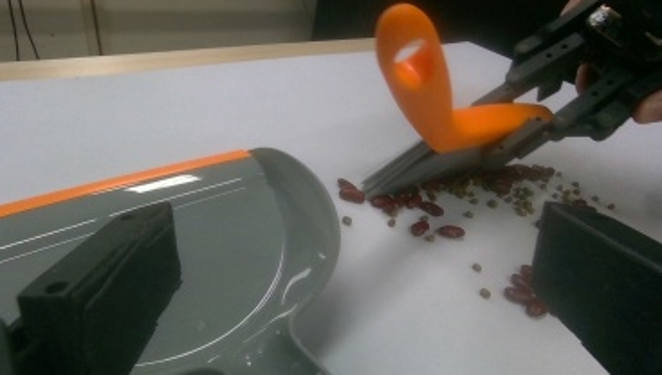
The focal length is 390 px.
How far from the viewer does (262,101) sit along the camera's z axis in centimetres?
34.9

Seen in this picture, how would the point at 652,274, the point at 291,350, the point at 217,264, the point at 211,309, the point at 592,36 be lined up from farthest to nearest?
the point at 592,36
the point at 217,264
the point at 211,309
the point at 291,350
the point at 652,274

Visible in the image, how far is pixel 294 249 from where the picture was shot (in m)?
0.21

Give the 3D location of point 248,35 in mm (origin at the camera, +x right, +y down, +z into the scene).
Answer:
(-341, -624, 1596)

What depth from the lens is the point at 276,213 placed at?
9.10 inches

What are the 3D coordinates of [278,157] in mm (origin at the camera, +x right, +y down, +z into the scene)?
(-33, -19, 248)

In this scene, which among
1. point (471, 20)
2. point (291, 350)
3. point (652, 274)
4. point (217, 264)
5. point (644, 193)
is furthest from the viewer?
point (471, 20)

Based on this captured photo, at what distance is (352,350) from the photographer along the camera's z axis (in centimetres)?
17.0

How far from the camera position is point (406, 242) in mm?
235

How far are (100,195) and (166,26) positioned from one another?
139.7cm

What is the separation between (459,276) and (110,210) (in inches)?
7.60

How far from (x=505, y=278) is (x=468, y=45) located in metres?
0.53

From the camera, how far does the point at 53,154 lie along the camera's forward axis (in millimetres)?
237

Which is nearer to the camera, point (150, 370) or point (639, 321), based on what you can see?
point (639, 321)

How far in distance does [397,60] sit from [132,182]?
0.537 feet

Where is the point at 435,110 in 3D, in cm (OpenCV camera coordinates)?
(4.9, -3.6, 18.7)

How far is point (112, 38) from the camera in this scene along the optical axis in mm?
1294

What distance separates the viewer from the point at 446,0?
1.18m

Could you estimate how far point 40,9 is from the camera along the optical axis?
1105 mm

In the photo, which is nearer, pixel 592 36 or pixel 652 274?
pixel 652 274

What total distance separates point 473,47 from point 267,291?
1.979 feet

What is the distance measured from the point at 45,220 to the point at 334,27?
5.137 feet

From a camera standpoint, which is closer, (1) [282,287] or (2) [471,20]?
(1) [282,287]
